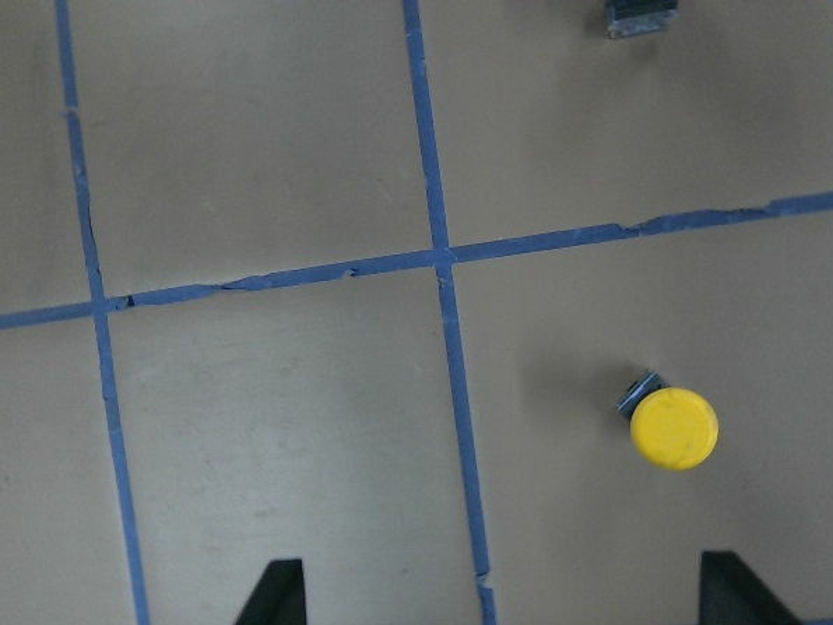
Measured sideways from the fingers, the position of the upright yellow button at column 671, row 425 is 9 centimeters to the right.
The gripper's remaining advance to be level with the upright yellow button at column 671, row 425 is 15 centimeters.
